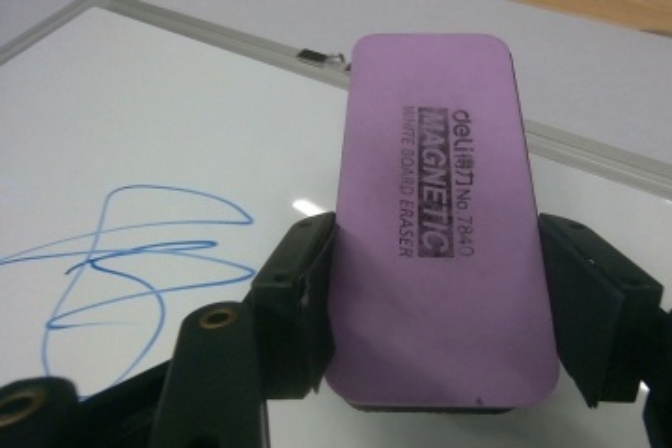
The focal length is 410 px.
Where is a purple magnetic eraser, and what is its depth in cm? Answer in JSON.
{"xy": [441, 318], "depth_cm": 8.2}
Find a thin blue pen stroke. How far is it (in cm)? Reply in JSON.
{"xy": [98, 256], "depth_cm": 18.1}
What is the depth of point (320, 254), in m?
0.08
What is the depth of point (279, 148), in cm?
20.2
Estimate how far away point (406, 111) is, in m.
0.10
